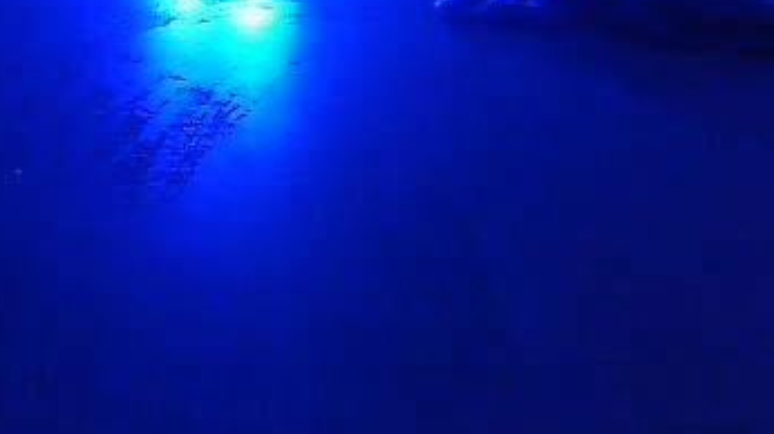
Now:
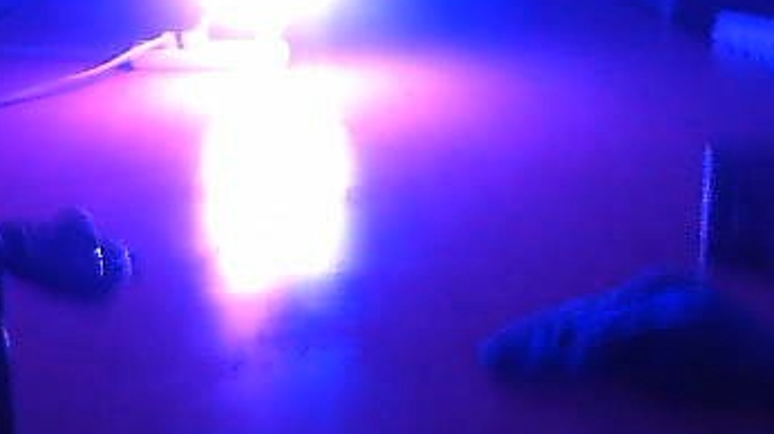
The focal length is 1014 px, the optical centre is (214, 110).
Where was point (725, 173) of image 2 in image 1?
out of view
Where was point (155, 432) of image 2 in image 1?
[77, 73]
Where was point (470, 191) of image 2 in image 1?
out of view
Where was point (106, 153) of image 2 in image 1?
out of view
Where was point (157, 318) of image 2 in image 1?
out of view
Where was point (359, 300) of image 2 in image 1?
out of view
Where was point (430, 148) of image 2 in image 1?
out of view
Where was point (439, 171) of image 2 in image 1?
out of view
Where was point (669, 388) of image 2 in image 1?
[637, 37]
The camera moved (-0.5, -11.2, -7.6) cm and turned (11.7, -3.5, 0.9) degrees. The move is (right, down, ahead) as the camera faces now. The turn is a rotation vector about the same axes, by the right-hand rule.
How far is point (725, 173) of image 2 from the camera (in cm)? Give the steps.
In image 1: out of view, so can't triangulate
Depth by eye ≈ 91.7 cm
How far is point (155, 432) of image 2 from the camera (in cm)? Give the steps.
In image 1: (77, 73)
Lens distortion: small
Corrected for the turn = (77, 73) rotated by (-11.7, 3.5, -0.9) degrees = (139, 283)
Disparity in y = 283 − 432 = -149 px
Pixels from centre = 283 − 110 = 173 px
Depth = (focal length × move down − pixels from centre × move ahead) ÷ disparity = (1014 × (-11.2) − 173 × (-7.6)) ÷ (-149) = (-11356.8 − (-1314.8)) ÷ (-149) = -10042 ÷ (-149) = 67.4 cm
